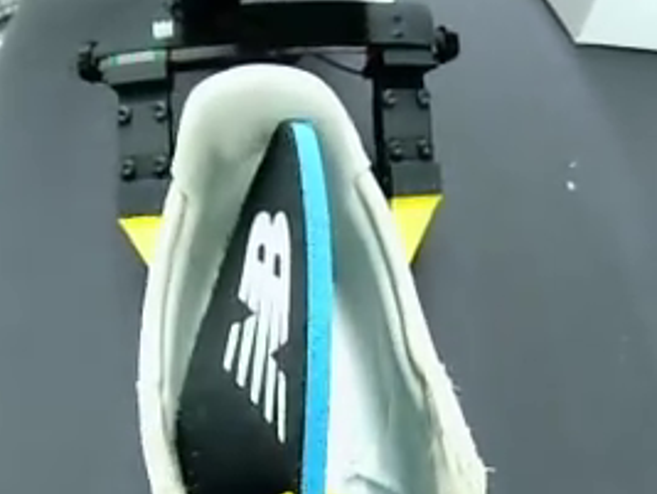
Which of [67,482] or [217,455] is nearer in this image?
[217,455]

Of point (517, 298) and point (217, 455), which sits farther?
point (517, 298)

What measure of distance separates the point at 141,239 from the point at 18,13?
30.9 centimetres

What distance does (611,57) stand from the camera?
305mm

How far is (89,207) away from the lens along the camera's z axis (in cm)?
24.7

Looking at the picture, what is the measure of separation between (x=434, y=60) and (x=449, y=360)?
122 mm

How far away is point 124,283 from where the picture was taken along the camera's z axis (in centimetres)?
22.7

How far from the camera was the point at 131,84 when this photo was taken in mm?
180

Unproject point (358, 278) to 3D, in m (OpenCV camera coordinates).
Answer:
(0.008, 0.009, 0.140)

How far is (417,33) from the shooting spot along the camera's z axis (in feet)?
0.606

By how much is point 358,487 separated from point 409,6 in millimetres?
170

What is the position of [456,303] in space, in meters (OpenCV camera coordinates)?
(0.056, 0.024, 0.222)

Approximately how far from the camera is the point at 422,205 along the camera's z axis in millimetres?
199

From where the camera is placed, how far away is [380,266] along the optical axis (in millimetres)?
134

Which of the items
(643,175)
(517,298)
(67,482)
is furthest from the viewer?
(643,175)

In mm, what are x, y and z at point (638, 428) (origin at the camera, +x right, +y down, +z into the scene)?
(141, 77, 195)

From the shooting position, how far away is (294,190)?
124 mm

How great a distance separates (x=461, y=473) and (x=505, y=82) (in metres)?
0.238

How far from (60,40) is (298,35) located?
0.233 metres

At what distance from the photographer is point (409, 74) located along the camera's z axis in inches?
7.67

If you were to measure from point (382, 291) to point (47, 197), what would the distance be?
0.672 ft

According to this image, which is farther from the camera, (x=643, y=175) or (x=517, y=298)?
(x=643, y=175)

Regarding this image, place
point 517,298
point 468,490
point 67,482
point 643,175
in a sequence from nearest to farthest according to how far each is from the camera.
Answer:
point 468,490
point 67,482
point 517,298
point 643,175
